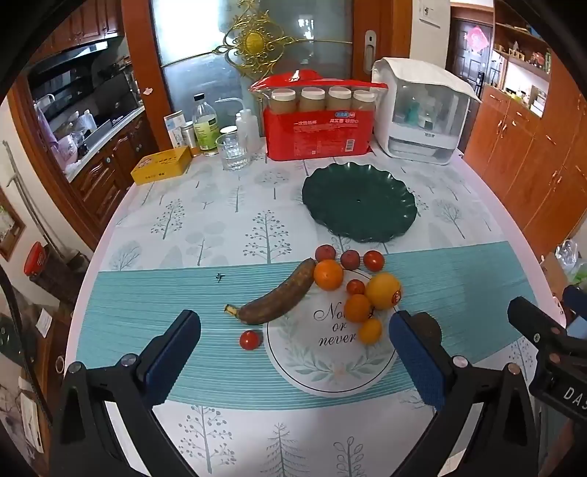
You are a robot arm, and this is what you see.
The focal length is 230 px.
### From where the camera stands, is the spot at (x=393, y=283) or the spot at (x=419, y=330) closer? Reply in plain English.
The spot at (x=419, y=330), I think.

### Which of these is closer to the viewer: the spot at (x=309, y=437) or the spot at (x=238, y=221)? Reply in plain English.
Should be the spot at (x=309, y=437).

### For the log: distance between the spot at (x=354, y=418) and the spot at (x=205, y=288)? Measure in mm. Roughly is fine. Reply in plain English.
It's about 298 millimetres.

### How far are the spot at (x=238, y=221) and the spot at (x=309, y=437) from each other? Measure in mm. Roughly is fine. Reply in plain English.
Roughly 389 millimetres.

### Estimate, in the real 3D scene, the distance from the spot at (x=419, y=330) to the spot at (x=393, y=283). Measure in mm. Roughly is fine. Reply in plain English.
It's about 219 millimetres.

